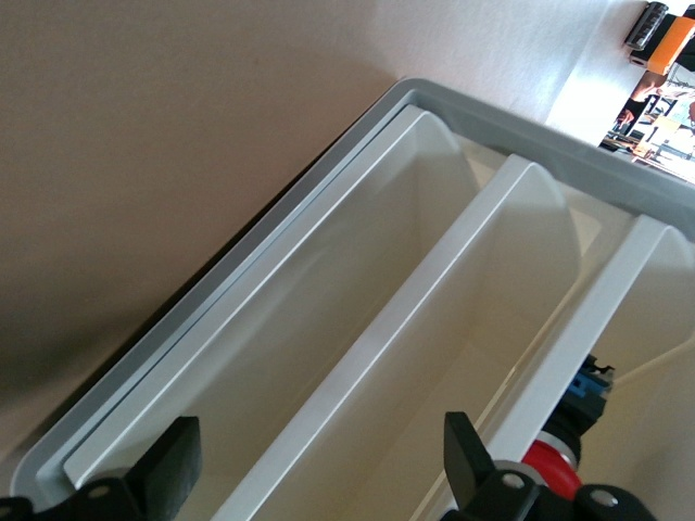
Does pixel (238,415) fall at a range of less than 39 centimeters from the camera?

yes

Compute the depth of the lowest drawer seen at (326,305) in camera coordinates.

26.4 centimeters

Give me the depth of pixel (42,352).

16.1 centimeters

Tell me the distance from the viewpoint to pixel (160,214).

16.8 centimeters

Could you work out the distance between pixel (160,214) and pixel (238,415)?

13.9 centimeters

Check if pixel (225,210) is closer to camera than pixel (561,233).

yes

